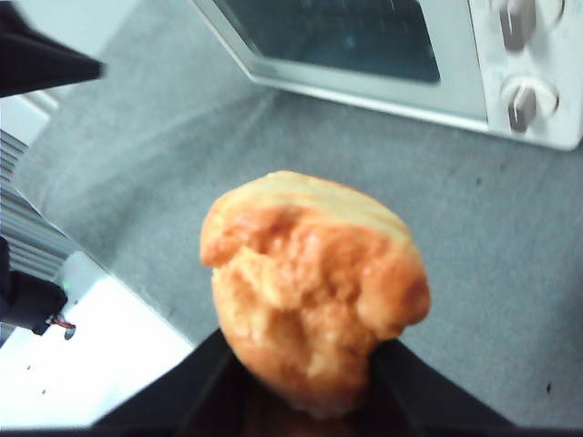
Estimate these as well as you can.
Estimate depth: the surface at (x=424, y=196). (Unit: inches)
Approximately 15 in.
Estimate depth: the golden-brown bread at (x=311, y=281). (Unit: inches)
Approximately 3 in.
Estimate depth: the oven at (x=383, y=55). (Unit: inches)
Approximately 13 in.
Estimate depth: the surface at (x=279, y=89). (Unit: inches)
Approximately 21 in.
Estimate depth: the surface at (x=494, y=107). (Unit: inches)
Approximately 12 in.
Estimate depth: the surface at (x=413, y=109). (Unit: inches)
Approximately 15 in.
